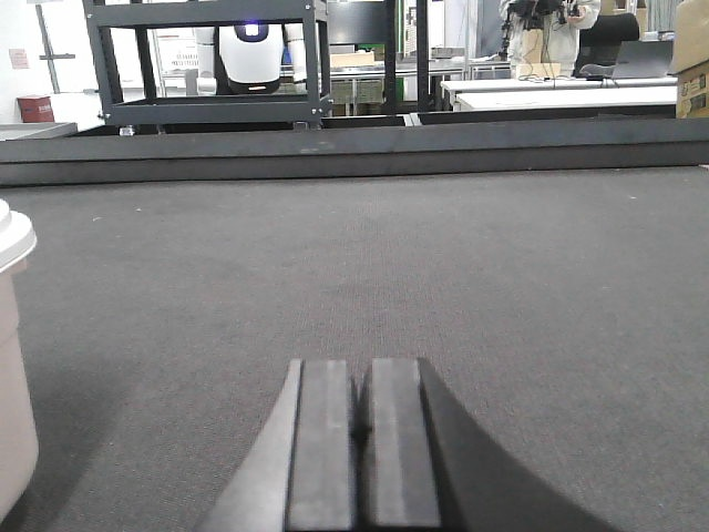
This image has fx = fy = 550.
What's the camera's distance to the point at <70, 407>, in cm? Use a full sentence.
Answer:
The range from the camera to the point at <70, 407> is 38 cm.
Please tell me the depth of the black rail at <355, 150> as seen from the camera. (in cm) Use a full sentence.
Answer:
From where the picture was taken, the black rail at <355, 150> is about 92 cm away.
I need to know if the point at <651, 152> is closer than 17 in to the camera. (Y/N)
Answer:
N.
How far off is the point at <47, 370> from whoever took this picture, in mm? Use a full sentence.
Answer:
In this image, the depth of the point at <47, 370> is roughly 429 mm.
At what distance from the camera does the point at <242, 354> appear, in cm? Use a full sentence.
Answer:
Seen from the camera, the point at <242, 354> lies at a depth of 42 cm.
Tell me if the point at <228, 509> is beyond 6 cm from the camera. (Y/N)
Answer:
Y.
